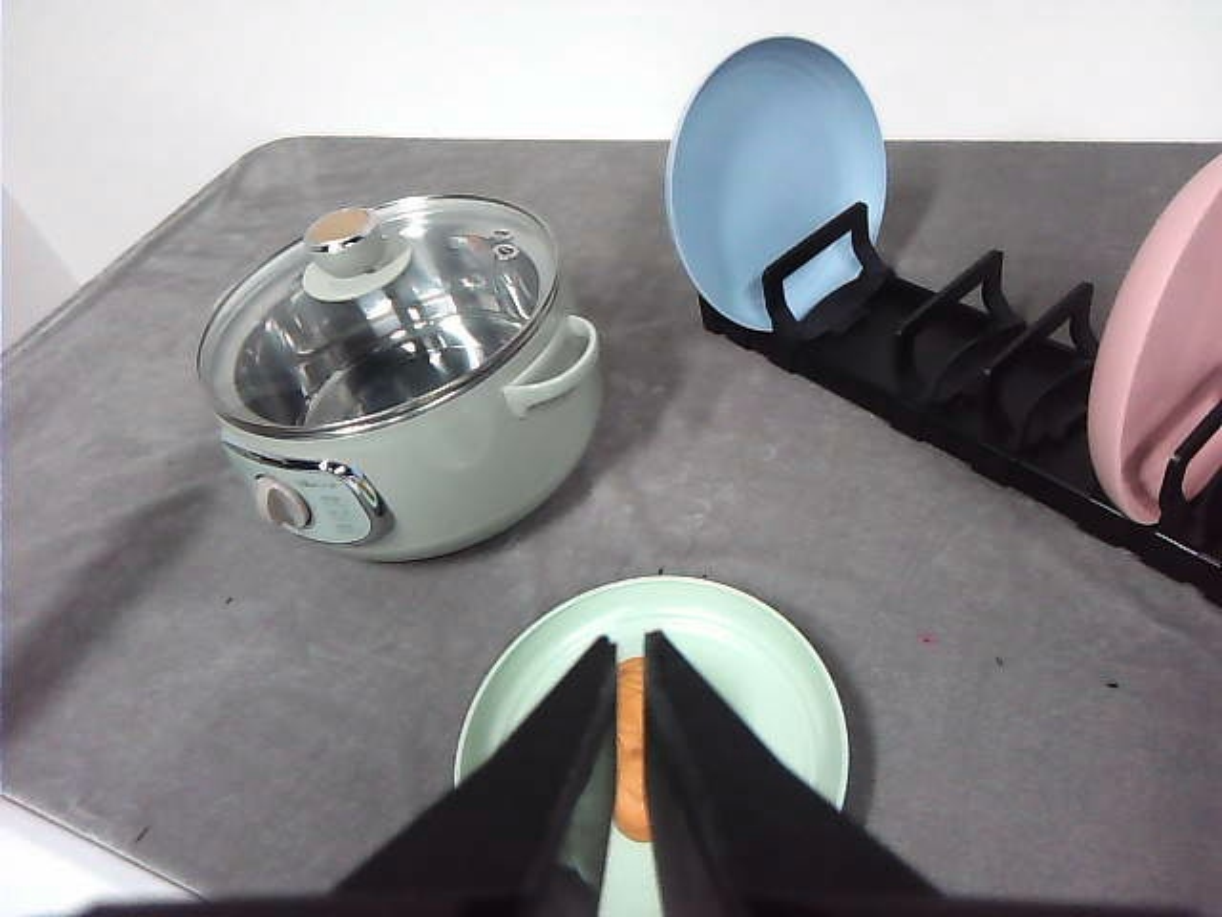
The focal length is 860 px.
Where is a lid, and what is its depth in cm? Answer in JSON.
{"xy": [434, 297], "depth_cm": 62.8}
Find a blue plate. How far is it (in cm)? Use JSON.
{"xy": [778, 148], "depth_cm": 63.2}
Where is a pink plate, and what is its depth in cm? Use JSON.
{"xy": [1177, 297], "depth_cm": 40.0}
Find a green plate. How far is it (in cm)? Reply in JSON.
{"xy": [745, 648], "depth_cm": 48.0}
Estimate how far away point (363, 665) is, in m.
0.533
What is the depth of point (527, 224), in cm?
58.6
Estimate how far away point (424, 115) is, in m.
1.026
